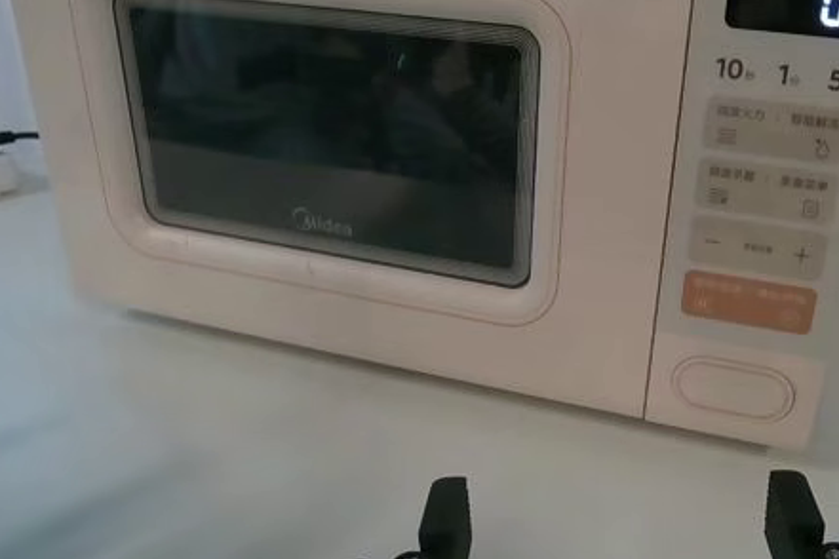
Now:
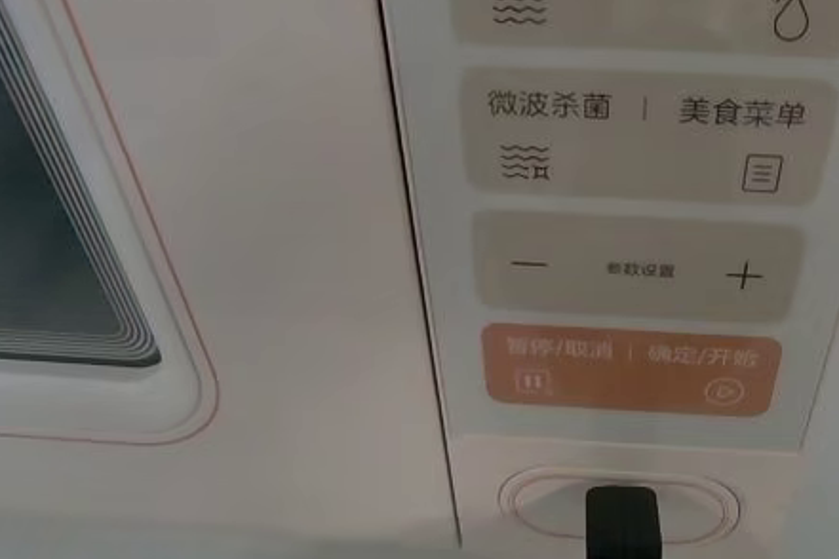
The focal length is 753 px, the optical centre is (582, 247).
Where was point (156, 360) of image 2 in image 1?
[525, 283]
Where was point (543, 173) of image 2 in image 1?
[724, 201]
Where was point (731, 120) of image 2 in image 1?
[799, 186]
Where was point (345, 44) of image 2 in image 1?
[661, 144]
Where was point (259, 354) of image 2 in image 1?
[580, 278]
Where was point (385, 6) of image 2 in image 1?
[679, 132]
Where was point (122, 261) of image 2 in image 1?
[535, 226]
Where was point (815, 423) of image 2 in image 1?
[831, 341]
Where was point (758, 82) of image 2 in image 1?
[809, 172]
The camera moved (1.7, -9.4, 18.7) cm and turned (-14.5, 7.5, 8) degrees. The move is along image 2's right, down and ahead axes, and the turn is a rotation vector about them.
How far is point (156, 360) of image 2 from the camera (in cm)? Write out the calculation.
In image 1: (525, 283)
Lens distortion: small
Corrected for the turn = (525, 283) rotated by (14.5, -7.5, -8) degrees = (414, 105)
Parallax in x = 414 - 156 = 258 px
Pixels from centre = 414 - 582 = -168 px
Depth = (focal length · move right - pixels from centre · move ahead) / parallax = (753 · 1.7 - (-168) · 18.7) / 258 = (1280.1 - (-3141.6)) / 258 = 4421.7 / 258 = 17.1 cm
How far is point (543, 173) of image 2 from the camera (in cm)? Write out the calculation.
In image 1: (724, 201)
Lens distortion: small
Corrected for the turn = (724, 201) rotated by (14.5, -7.5, -8) degrees = (607, -8)
Parallax in y = -8 - 173 = -181 px
Pixels from centre = -8 - 247 = -255 px
Depth = (focal length · move down - pixels from centre · move ahead) / parallax = (753 · (-9.4) - (-255) · 18.7) / (-181) = (-7078.2 - (-4768.5)) / (-181) = -2309.7 / (-181) = 12.8 cm
